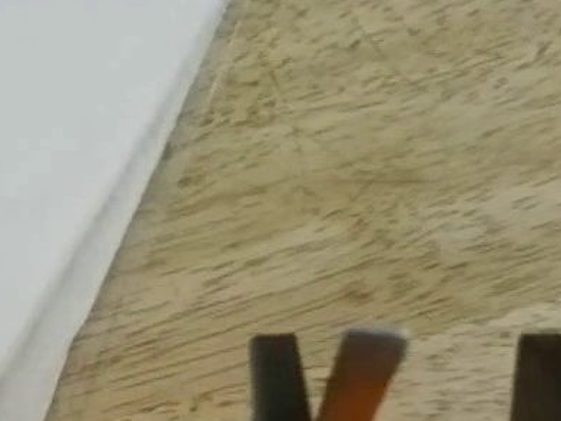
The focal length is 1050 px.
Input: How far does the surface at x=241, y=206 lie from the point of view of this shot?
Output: Approximately 252mm
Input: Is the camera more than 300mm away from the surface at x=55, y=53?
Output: No
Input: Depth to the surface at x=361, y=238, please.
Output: Approximately 254mm
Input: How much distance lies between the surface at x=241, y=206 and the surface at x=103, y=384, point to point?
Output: Approximately 54mm
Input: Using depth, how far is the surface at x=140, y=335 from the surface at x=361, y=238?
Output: Approximately 58mm
